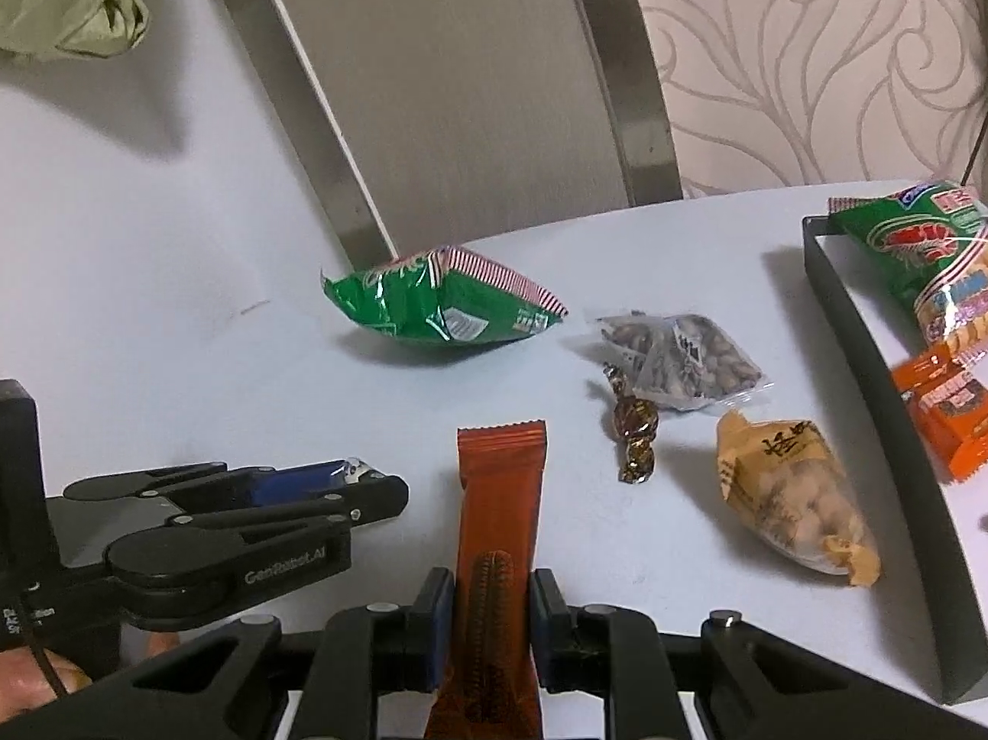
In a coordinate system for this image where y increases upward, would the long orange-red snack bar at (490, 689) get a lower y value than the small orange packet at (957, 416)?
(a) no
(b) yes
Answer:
b
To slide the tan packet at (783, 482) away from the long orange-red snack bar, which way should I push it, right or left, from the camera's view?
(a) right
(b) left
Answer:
a
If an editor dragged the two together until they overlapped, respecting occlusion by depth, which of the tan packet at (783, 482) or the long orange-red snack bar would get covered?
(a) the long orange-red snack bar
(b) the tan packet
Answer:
b
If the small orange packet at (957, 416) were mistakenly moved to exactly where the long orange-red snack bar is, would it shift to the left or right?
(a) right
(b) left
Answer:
b
